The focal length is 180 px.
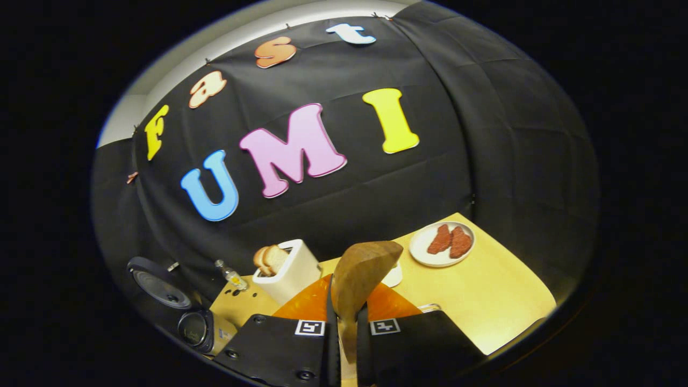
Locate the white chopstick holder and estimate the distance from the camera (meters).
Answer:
(290, 271), 0.401 meters

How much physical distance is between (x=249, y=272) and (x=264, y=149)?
2.291 ft

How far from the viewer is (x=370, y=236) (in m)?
0.717

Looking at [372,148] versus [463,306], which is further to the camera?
[372,148]

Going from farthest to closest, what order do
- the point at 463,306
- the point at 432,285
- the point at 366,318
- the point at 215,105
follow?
the point at 215,105 > the point at 432,285 > the point at 463,306 > the point at 366,318

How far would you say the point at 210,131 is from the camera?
0.533 m

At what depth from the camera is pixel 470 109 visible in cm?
54.6

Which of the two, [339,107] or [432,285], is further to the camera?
[339,107]

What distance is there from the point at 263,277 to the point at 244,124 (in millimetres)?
632

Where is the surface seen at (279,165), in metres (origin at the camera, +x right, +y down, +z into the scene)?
(-0.250, -0.138, 0.613)

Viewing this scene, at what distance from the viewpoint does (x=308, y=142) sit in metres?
0.603

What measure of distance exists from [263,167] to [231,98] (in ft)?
1.378

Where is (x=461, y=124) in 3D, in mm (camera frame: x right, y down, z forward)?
(571, -407, 628)

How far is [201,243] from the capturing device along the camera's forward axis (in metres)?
0.652

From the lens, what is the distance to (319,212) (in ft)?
2.206

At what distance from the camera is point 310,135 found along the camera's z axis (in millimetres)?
597

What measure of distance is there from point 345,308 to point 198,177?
0.860 m

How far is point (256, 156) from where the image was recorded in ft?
1.947
